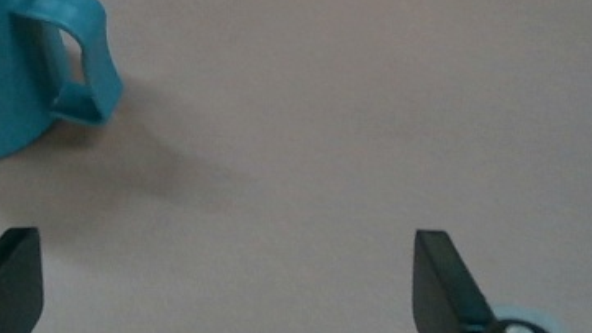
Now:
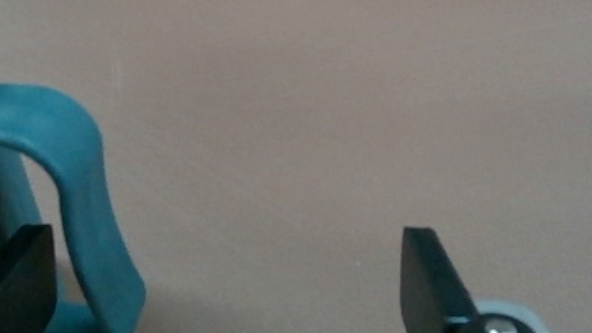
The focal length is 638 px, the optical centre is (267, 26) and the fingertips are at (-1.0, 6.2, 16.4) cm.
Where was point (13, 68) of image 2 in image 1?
out of view
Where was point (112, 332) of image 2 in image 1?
[100, 105]
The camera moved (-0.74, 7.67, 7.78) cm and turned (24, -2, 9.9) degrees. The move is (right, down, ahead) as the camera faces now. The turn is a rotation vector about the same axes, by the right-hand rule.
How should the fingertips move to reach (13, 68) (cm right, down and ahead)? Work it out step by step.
Same point in image 1: out of view, so can't triangulate
Depth by eye ≈ 31.3 cm
Right of the camera = (x − centre x) × depth ÷ focal length = (13 − 267) × 31.3 ÷ 638 = -12.5 cm
Down from the camera = (y − centre y) × depth ÷ focal length = (68 − 26) × 31.3 ÷ 638 = 2.1 cm
From the fingertips = (right, down, depth) − fingertips = (-12.5, 2.1, 31.3) − (-1.0, 6.2, 16.4) = (-11.5, -4.1, 14.9) cm
Is that point where the fingertips would close? no
